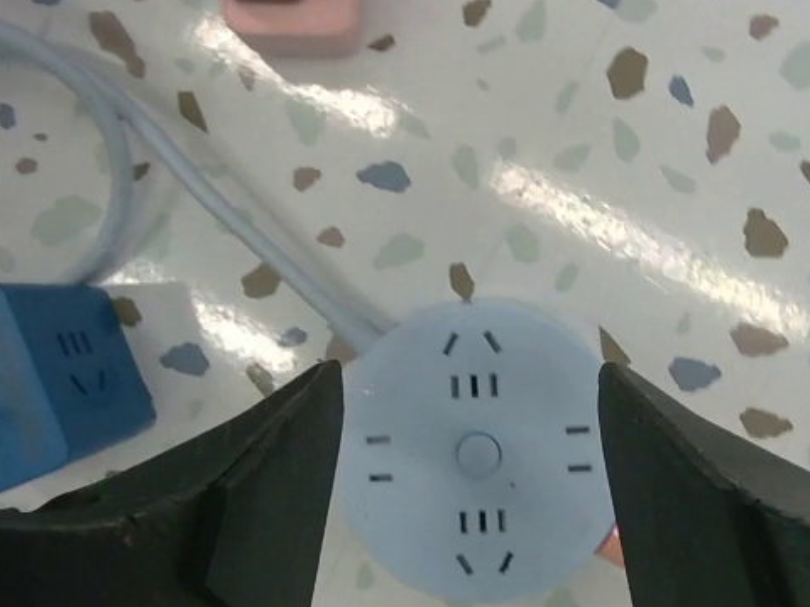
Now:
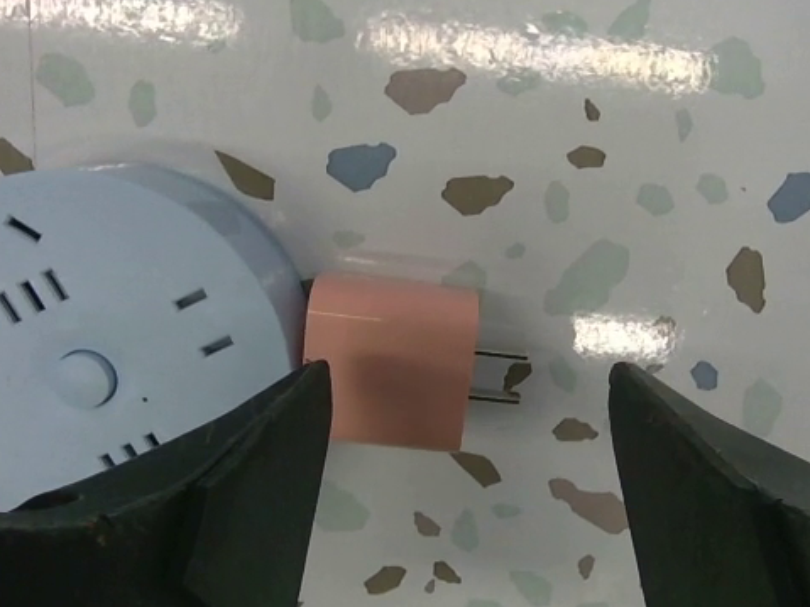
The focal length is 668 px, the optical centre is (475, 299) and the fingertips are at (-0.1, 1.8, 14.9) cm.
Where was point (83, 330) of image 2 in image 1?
[495, 422]
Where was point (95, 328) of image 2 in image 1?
[504, 424]
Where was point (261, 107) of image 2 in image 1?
[643, 311]
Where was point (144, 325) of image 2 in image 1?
[538, 435]
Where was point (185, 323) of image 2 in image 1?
[566, 445]
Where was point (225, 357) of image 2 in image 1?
[581, 478]
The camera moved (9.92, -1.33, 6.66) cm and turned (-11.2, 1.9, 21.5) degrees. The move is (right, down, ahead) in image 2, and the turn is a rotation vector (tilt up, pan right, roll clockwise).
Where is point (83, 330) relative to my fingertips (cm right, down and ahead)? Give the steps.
In image 1: (495, 422)
Lens distortion: small
Without the rotation = (495, 422) rotated by (11.2, -1.9, -21.5) degrees = (492, 281)
Disparity in x = 492 - 83 = 409 px
Pixels from centre = 492 - 475 = 17 px
Depth = (focal length · move right - pixels from centre · move ahead) / disparity = (668 · 9.92 - 17 · 6.66) / 409 = (6626.56 - 113.22) / 409 = 6513.34 / 409 = 15.9 cm
Right of the camera = (x - centre x) · depth / focal length = (83 - 475) · 15.9 / 668 = -9.3 cm
Down from the camera = (y - centre y) · depth / focal length = (330 - 299) · 15.9 / 668 = 0.7 cm
Offset = (right, down, depth) - fingertips = (-9.3, 0.7, 15.9) - (-0.1, 1.8, 14.9) = (-9.2, -1.1, 1.0) cm
Would closing now pinch that exact spot? no
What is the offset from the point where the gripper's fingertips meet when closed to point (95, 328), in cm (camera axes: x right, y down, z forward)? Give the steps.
In image 1: (504, 424)
Lens distortion: small
Without the rotation = (504, 424) rotated by (11.2, -1.9, -21.5) degrees = (501, 280)
Disparity in x = 501 - 95 = 406 px
Pixels from centre = 501 - 475 = 26 px
Depth = (focal length · move right - pixels from centre · move ahead) / disparity = (668 · 9.92 - 26 · 6.66) / 406 = (6626.56 - 173.16) / 406 = 6453.4 / 406 = 15.9 cm
Right of the camera = (x - centre x) · depth / focal length = (95 - 475) · 15.9 / 668 = -9.0 cm
Down from the camera = (y - centre y) · depth / focal length = (328 - 299) · 15.9 / 668 = 0.7 cm
Offset = (right, down, depth) - fingertips = (-9.0, 0.7, 15.9) - (-0.1, 1.8, 14.9) = (-8.9, -1.1, 1.0) cm
Would closing now pinch that exact spot? no
